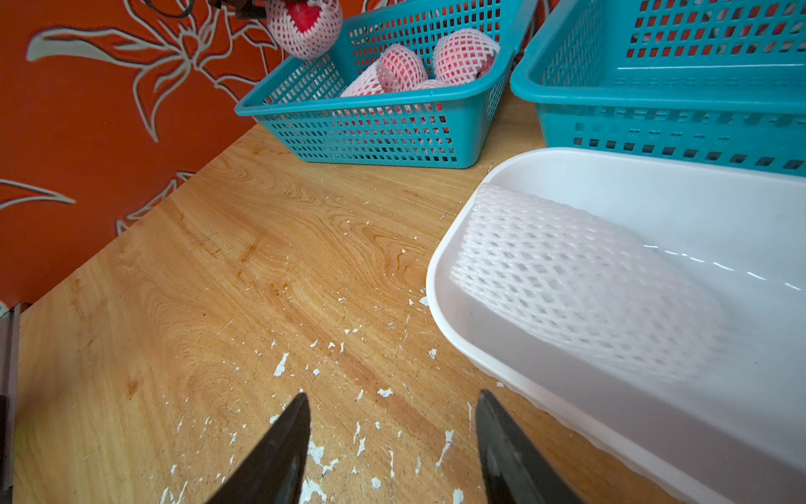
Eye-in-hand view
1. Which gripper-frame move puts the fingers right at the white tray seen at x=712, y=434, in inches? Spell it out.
Seven inches right / two inches down / one inch forward
